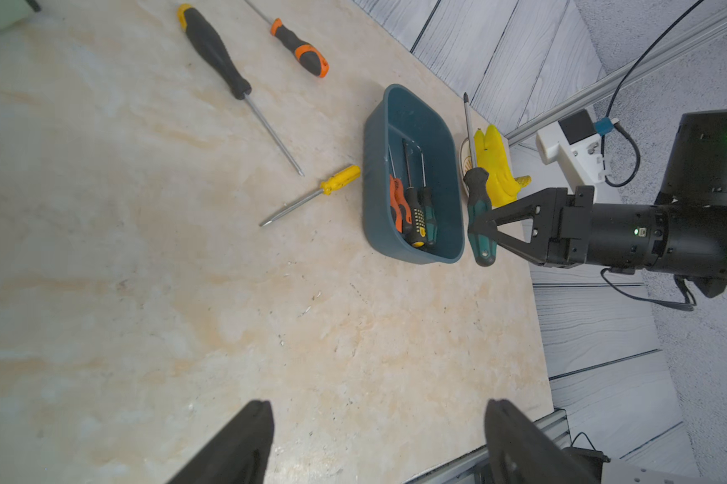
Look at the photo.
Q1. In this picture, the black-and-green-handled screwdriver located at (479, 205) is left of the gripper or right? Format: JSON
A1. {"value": "right"}

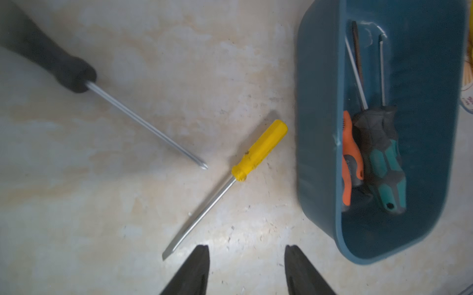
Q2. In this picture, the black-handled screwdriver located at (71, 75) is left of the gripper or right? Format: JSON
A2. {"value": "left"}

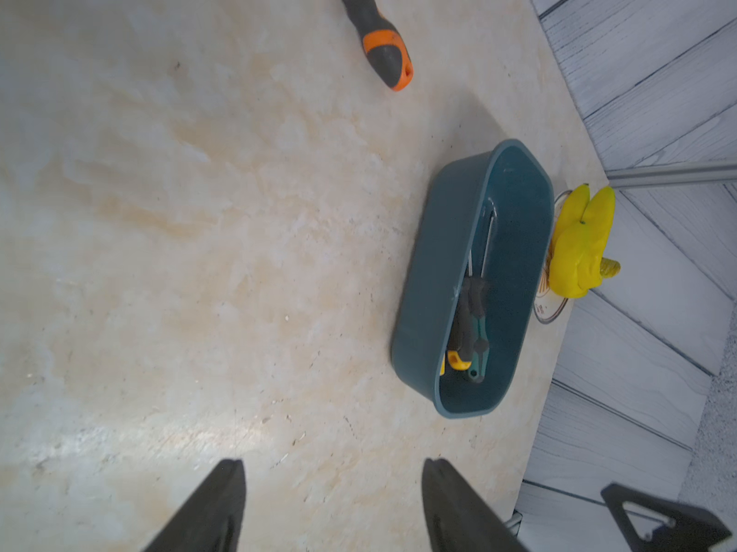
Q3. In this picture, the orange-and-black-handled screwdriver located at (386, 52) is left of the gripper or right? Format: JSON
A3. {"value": "right"}

